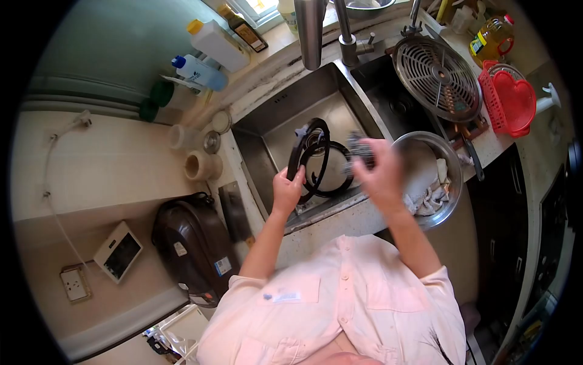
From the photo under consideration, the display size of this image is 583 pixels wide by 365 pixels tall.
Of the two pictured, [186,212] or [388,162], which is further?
[186,212]

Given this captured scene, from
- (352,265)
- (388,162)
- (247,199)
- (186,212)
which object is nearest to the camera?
(388,162)

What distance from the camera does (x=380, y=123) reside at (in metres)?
0.450

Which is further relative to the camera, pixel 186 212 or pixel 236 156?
pixel 236 156

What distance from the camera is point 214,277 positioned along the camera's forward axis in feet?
1.485

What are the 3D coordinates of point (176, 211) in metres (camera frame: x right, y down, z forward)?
(-0.348, 0.075, 0.463)

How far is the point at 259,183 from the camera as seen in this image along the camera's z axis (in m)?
0.624

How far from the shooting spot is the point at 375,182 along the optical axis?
0.875 ft

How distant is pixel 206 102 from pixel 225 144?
169 mm

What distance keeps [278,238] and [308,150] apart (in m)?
0.429

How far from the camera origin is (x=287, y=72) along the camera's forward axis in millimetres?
521

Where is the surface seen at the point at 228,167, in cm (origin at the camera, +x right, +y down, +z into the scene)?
(-22.6, -6.2, 60.5)

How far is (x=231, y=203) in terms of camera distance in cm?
60.6

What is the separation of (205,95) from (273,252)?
53.9 cm

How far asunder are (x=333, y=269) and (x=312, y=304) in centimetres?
10.2

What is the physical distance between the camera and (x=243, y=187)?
59.1 centimetres

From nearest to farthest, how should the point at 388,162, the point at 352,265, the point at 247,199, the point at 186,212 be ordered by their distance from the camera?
1. the point at 388,162
2. the point at 352,265
3. the point at 186,212
4. the point at 247,199

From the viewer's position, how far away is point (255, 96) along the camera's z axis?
0.558 metres

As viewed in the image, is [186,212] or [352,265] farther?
[186,212]

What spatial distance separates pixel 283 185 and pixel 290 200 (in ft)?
0.113

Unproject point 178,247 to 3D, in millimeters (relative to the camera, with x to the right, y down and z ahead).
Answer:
(-319, 169, 416)

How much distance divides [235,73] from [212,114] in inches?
7.17

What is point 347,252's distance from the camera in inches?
14.21
